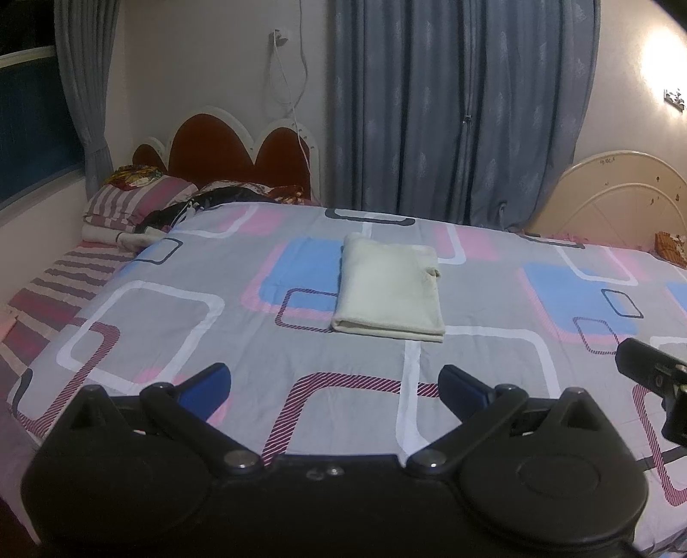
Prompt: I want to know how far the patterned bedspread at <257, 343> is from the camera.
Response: 47 centimeters

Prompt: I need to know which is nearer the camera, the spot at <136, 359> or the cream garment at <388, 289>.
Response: The spot at <136, 359>

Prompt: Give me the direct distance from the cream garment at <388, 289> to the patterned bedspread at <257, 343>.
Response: 24 centimeters

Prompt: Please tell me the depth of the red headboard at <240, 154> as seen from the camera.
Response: 169 centimeters

